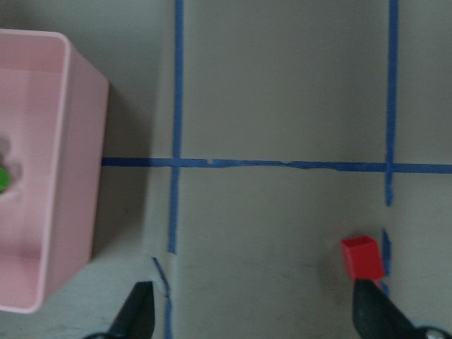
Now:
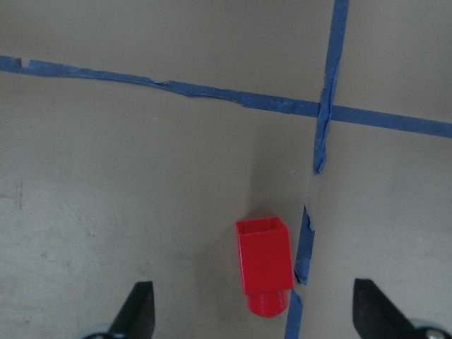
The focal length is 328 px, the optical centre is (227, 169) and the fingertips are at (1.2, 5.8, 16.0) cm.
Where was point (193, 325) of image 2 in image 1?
[320, 307]
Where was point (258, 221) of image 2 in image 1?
[355, 239]
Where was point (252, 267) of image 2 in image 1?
[358, 267]
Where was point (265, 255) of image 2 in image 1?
[365, 259]
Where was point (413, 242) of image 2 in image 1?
out of view
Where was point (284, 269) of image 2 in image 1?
[377, 266]
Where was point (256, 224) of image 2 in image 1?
[354, 241]
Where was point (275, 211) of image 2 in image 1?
[364, 232]
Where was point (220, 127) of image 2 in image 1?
[325, 184]
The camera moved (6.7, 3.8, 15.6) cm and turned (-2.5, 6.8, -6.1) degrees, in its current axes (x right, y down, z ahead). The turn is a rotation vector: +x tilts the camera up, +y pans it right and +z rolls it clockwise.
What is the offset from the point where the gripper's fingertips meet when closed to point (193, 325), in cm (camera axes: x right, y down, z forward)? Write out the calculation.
Match in image 1: (320, 307)
Lens distortion: small
Without the rotation = (320, 307) rotated by (2.5, -6.8, 6.1) degrees = (264, 294)
Disparity in x = 264 - 193 = 71 px
Pixels from centre = 264 - 227 = 37 px
Depth = (focal length * move right - pixels from centre * move ahead) / disparity = (328 * 6.7 - 37 * 15.6) / 71 = (2197.6 - 577.2) / 71 = 1620.4 / 71 = 22.8 cm
Right of the camera = (x - centre x) * depth / focal length = (193 - 227) * 22.8 / 328 = -2.4 cm
Down from the camera = (y - centre y) * depth / focal length = (325 - 169) * 22.8 / 328 = 10.8 cm
From the fingertips = (right, down, depth) - fingertips = (-2.4, 10.8, 22.8) - (1.2, 5.8, 16.0) = (-3.6, 5.0, 6.8) cm
Between the fingers? no
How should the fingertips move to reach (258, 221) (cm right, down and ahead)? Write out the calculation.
Match in image 1: (355, 239)
Lens distortion: small
Without the rotation = (355, 239) rotated by (2.5, -6.8, 6.1) degrees = (304, 232)
Disparity in x = 304 - 258 = 46 px
Pixels from centre = 304 - 227 = 77 px
Depth = (focal length * move right - pixels from centre * move ahead) / disparity = (328 * 6.7 - 77 * 15.6) / 46 = (2197.6 - 1201.2) / 46 = 996.4 / 46 = 21.7 cm
Right of the camera = (x - centre x) * depth / focal length = (258 - 227) * 21.7 / 328 = 2.1 cm
Down from the camera = (y - centre y) * depth / focal length = (221 - 169) * 21.7 / 328 = 3.4 cm
From the fingertips = (right, down, depth) - fingertips = (2.1, 3.4, 21.7) - (1.2, 5.8, 16.0) = (0.9, -2.4, 5.7) cm
Between the fingers? no
